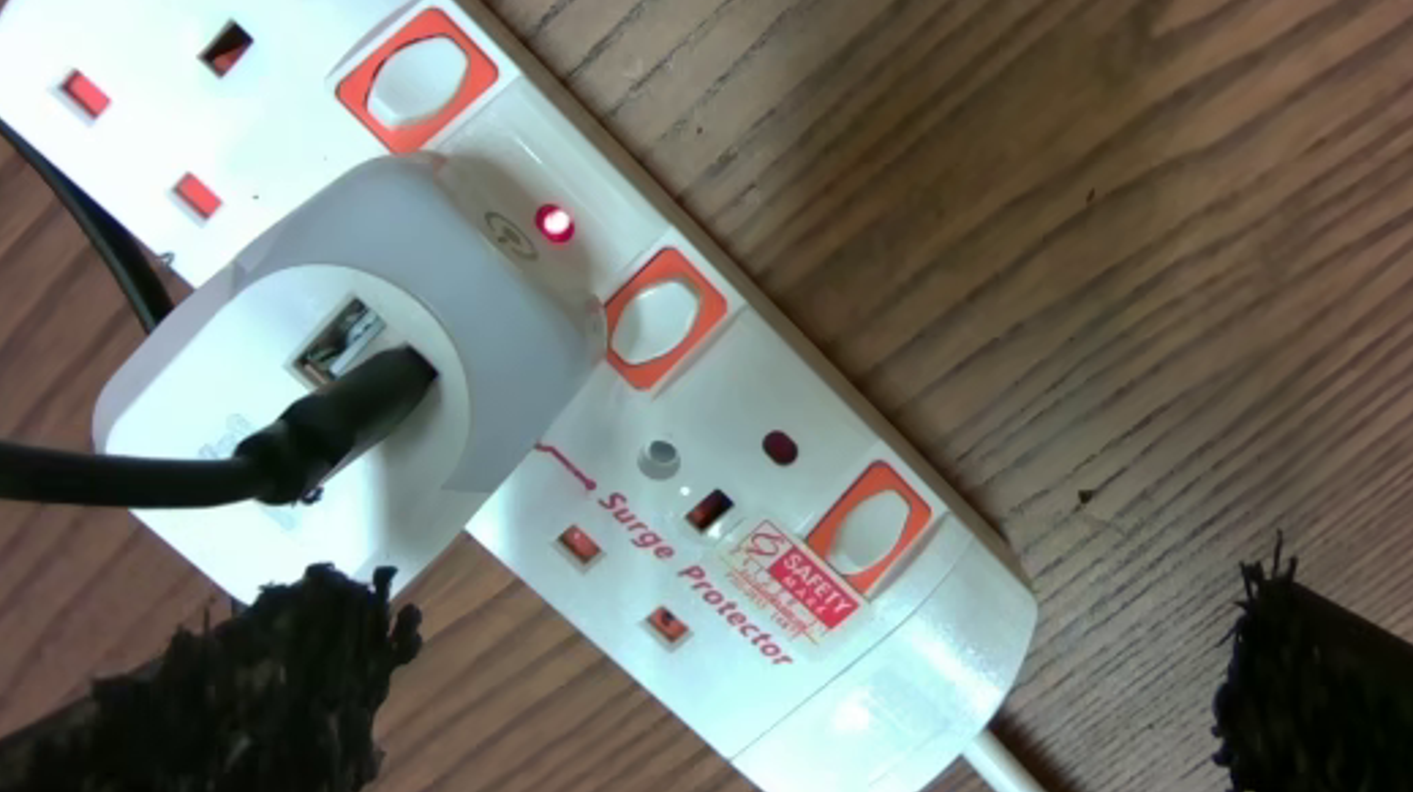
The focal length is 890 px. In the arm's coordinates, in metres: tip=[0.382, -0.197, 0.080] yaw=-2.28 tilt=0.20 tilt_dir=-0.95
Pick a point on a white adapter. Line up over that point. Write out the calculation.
White adapter: at (439, 259)
Going straight down, the gripper lands at: (801, 411)
Gap right in the picture ≈ -0.049 m
Gap up in the picture ≈ 0.034 m
Picture right, in the arm's axes = (cos(yaw), sin(yaw)) = (cos(-2.28), sin(-2.28)) = (-0.651, -0.759)
Picture up, in the arm's axes = (-sin(yaw), cos(yaw)) = (0.759, -0.651)
Move = gap right × picture right + gap up × picture up = -0.049 × (-0.651, -0.759) + 0.034 × (0.759, -0.651) = (0.058, 0.015) m
New position = tip + move = (0.382, -0.197) + (0.058, 0.015) = (0.440, -0.182) m
Length of the move = √(0.058² + 0.015²) = 0.060 m
Lined up already (within 0.02 m)? 0.060 ≥ 0.02, so no
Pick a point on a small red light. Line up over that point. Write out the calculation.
Small red light: at (554, 227)
Going straight down, the gripper lands at: (801, 411)
Gap right in the picture ≈ -0.042 m
Gap up in the picture ≈ 0.034 m
Picture right, in the arm's axes = (cos(yaw), sin(yaw)) = (cos(-2.28), sin(-2.28)) = (-0.651, -0.759)
Picture up, in the arm's axes = (-sin(yaw), cos(yaw)) = (0.759, -0.651)
Move = gap right × picture right + gap up × picture up = -0.042 × (-0.651, -0.759) + 0.034 × (0.759, -0.651) = (0.053, 0.010) m
New position = tip + move = (0.382, -0.197) + (0.053, 0.010) = (0.435, -0.187) m
Length of the move = √(0.053² + 0.010²) = 0.054 m
Lined up already (within 0.02 m)? 0.054 ≥ 0.02, so no
